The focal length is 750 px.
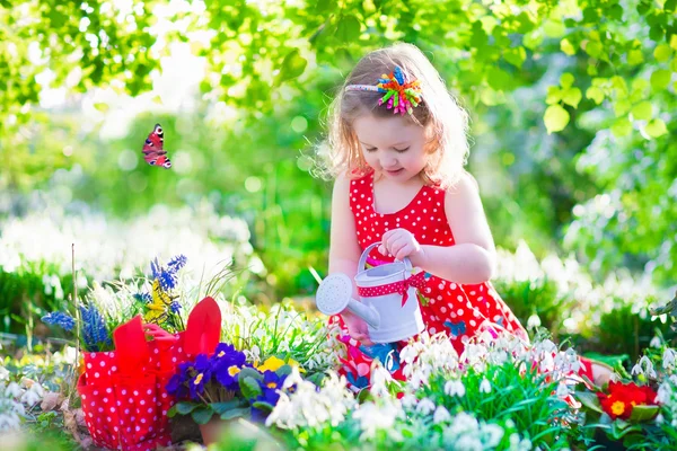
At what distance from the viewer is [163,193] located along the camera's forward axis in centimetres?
1403

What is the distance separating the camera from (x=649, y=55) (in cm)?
671

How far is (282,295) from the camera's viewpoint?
553 centimetres

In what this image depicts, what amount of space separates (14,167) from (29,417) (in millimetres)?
3651

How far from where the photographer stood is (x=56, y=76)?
11.6ft

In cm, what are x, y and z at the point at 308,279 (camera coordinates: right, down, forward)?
(-24, 42, 588)

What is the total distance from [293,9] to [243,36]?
1.34 ft

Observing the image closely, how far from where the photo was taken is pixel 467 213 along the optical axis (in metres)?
2.63

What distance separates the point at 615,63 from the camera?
129 inches

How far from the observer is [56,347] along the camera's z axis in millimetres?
3773

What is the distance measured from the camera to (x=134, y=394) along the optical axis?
6.95 ft

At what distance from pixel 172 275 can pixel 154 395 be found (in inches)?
15.8

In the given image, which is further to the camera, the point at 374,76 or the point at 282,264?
the point at 282,264

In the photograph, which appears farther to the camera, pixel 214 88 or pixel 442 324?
pixel 214 88

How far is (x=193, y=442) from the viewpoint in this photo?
2.26 m

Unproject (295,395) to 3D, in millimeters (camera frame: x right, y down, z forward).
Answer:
(-107, 417, 1833)

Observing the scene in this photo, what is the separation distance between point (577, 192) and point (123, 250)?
838 cm

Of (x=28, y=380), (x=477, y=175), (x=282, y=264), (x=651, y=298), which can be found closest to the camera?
(x=28, y=380)

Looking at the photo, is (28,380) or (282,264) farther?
(282,264)

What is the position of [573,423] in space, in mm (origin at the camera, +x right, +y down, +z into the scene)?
(673, 566, 2137)

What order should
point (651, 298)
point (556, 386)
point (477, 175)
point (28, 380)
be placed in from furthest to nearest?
point (477, 175) > point (651, 298) > point (28, 380) > point (556, 386)

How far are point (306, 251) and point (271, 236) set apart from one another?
367mm

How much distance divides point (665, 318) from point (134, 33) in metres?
2.56
